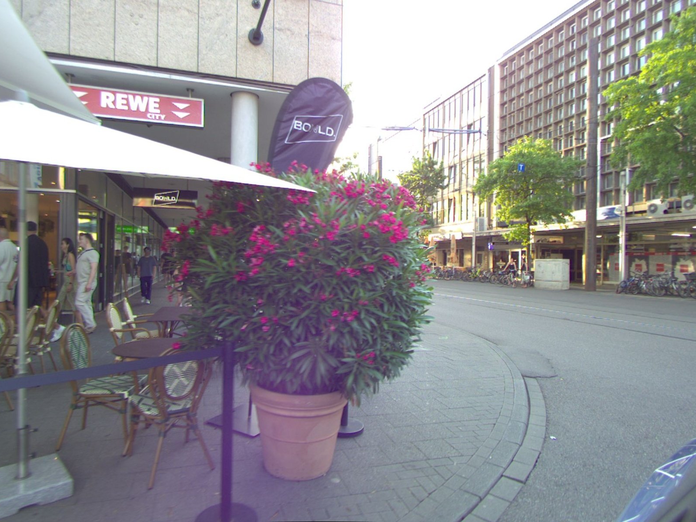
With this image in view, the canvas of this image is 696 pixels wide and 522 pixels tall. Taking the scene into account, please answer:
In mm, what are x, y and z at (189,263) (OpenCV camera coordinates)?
(-957, 14, 2550)

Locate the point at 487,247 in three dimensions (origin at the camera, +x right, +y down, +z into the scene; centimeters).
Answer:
(1190, -109, 3772)

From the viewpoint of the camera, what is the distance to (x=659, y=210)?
23.4 m

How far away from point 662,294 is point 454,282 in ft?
39.3

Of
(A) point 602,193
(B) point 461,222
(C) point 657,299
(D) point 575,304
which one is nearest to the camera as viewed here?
(D) point 575,304

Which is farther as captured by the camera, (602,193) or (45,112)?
(602,193)

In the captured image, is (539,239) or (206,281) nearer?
(206,281)

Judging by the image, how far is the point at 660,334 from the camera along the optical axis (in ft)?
31.4

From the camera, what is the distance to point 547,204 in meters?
25.0

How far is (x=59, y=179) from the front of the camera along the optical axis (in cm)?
1355

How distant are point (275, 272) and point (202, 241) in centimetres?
49

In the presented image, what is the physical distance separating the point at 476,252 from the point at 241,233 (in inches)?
1316

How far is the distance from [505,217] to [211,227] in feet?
95.6

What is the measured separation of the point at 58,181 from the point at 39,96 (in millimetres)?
14285

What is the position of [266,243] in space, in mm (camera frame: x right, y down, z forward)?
(-444, -90, 2331)

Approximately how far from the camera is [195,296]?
8.40ft

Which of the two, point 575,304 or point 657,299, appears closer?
point 575,304

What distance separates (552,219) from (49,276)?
2422 centimetres

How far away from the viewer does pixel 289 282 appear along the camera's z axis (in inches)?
91.7

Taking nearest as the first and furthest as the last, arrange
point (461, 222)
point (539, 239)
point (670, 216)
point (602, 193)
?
point (670, 216), point (602, 193), point (539, 239), point (461, 222)

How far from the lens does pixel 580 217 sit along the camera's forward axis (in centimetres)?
2724

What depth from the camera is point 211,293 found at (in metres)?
2.53

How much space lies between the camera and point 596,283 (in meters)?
22.7
